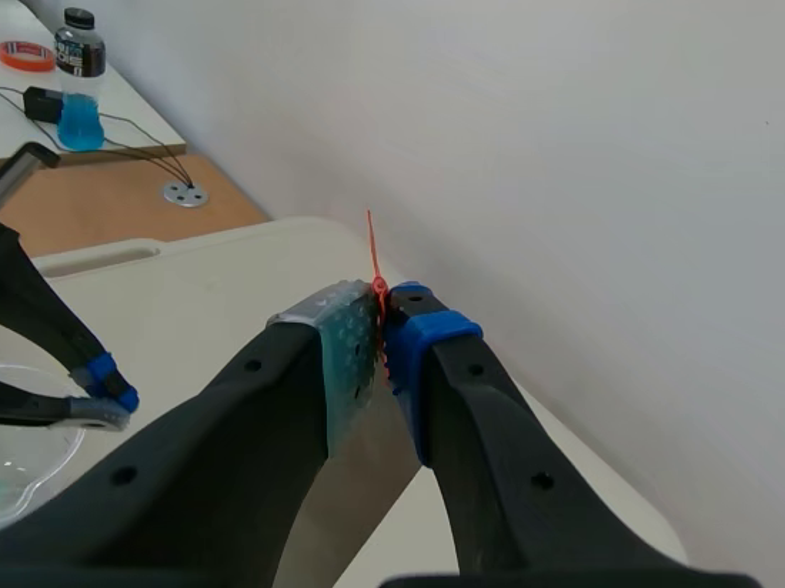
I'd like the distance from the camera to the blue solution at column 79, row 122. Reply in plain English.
In camera coordinates, the blue solution at column 79, row 122 has a depth of 92.7 cm.

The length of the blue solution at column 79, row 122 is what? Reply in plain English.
Based on the photo, the length of the blue solution at column 79, row 122 is estimated at 9.1 cm.

